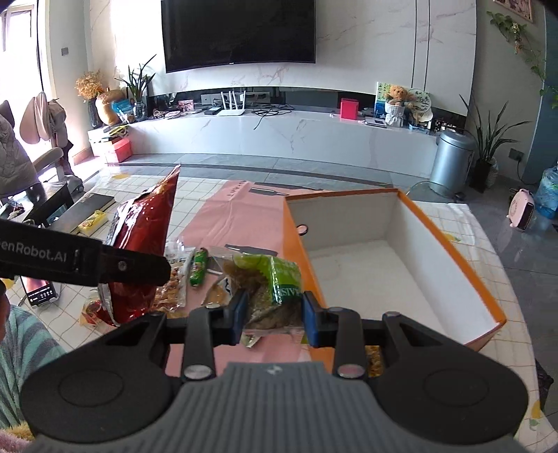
The depth of the green label located at (x=272, y=282) is thirteen centimetres.
As the crow flies, the green label located at (x=272, y=282) to the yellow pack located at (x=92, y=216) is sixty-two centimetres.
The z-distance from the camera to the yellow pack located at (x=92, y=216) is fifty-five centimetres.
The orange box located at (x=457, y=258) has a depth from the camera of thirty centimetres.
The direct distance between the orange box located at (x=457, y=258) and the surface at (x=223, y=171) works out to one hundred fifty-seven centimetres.
The distance between the lens and the surface at (x=432, y=83) is one hundred thirty-seven centimetres.
